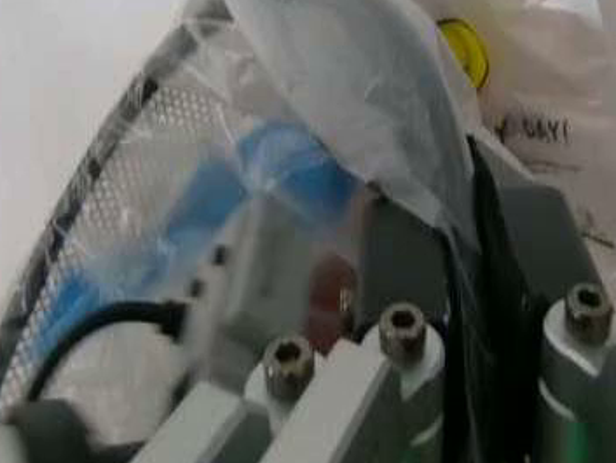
**How much distance separates the camera from pixel [98, 14]? Use millimetres. Just the number.**
493

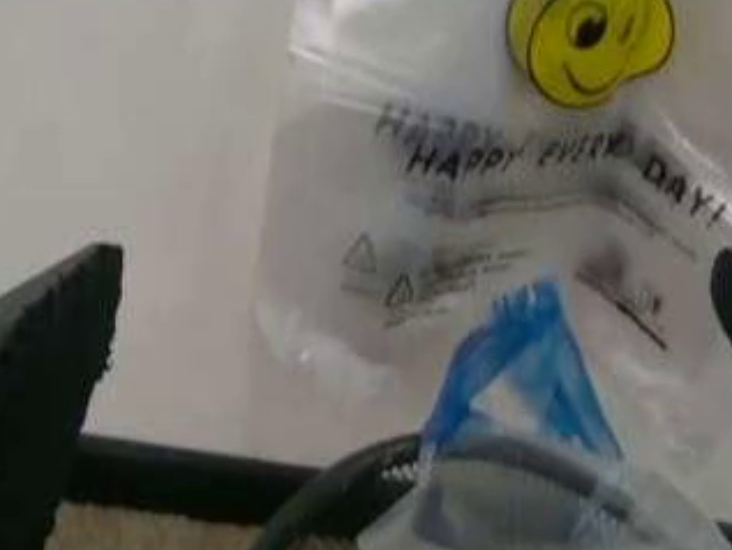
**How much distance separates the camera from pixel [335, 155]? Use millimetres. Just the number.**
392

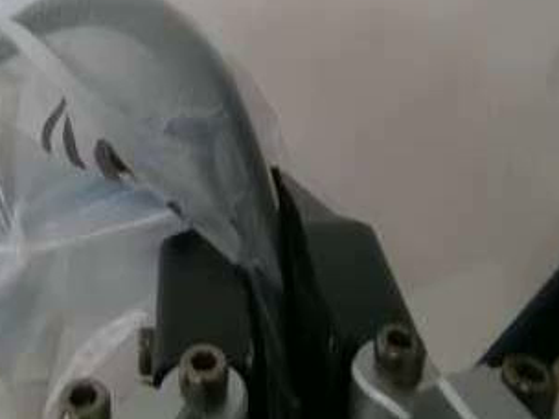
**How much distance separates the camera from pixel [149, 41]? Use millimetres. Just the number.**
131

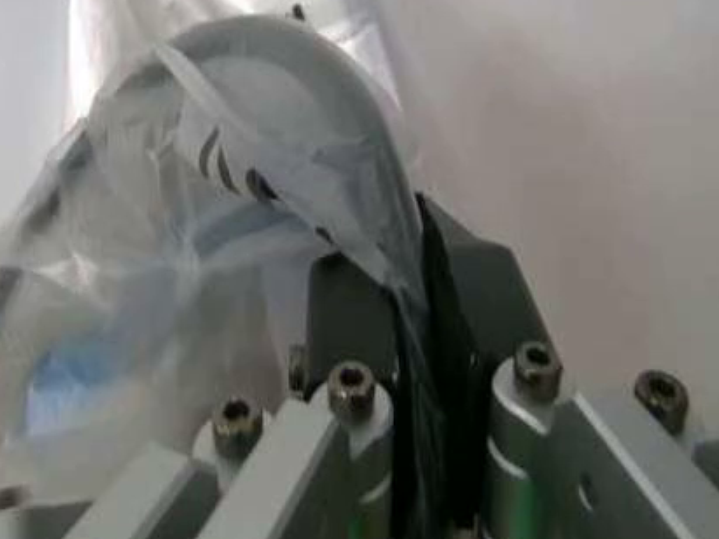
**How much distance separates the camera from pixel [104, 14]? Use millimetres. Just the number.**
369

